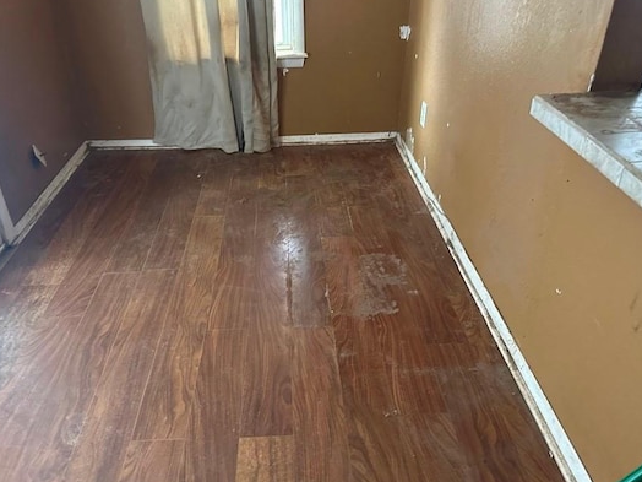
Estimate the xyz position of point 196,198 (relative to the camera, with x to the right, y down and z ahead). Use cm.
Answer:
(-64, -22, 287)

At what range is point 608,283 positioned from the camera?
4.29 ft

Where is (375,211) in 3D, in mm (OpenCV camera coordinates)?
(266, -144, 2742)

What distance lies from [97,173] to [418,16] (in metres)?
1.96

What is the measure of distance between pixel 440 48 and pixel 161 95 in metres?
1.63

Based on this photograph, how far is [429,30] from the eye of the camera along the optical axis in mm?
2756

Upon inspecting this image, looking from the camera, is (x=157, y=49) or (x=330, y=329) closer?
(x=330, y=329)

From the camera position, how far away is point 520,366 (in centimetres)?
180

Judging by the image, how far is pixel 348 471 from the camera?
151 cm

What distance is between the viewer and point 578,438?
58.0 inches

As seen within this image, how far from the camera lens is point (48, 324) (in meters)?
2.01

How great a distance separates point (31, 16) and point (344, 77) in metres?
1.71

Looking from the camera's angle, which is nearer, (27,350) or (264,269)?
(27,350)

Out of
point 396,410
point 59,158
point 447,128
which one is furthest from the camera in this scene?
point 59,158

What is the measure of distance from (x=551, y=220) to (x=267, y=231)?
1.35 metres

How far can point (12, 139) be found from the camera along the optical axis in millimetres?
2522

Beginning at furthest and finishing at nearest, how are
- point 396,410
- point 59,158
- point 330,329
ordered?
point 59,158 > point 330,329 > point 396,410

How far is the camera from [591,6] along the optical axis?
1344mm

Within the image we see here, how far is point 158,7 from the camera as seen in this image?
299 centimetres

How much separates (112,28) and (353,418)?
8.46ft

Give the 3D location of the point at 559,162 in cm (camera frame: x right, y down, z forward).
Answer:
(63, -21, 151)

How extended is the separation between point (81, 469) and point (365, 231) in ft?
5.00

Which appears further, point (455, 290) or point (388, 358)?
point (455, 290)
